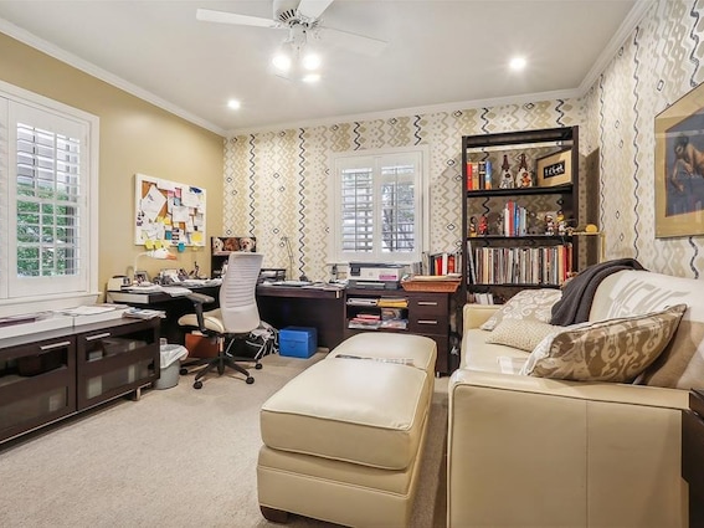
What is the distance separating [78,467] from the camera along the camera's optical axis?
179 centimetres

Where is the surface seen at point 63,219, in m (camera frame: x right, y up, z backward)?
(-2.13, 0.33, -2.73)

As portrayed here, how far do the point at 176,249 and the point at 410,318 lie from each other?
239 cm

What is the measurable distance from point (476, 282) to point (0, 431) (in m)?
3.36

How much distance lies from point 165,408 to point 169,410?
0.20 ft

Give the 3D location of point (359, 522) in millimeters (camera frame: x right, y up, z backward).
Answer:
(24, -898, -1331)

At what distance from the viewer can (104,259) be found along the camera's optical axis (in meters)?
3.05

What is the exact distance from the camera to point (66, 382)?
84.5 inches

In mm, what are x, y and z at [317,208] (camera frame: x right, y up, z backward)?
(-393, 623, -4231)

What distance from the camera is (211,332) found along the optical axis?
3040mm

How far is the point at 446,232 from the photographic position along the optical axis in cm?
383

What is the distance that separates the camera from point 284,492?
4.59 ft

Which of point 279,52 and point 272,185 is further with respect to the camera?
point 272,185

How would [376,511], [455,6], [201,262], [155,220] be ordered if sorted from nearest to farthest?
[376,511] → [455,6] → [155,220] → [201,262]

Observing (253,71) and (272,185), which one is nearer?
(253,71)

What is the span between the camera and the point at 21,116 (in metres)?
2.44

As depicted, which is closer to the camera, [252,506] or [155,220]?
[252,506]

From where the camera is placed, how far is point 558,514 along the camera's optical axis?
42.6 inches

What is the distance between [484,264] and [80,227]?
3326mm

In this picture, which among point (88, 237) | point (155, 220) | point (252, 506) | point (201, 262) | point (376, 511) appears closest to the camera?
point (376, 511)

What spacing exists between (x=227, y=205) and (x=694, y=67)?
13.5 feet

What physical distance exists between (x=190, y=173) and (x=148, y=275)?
1199 mm

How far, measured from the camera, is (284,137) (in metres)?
4.33
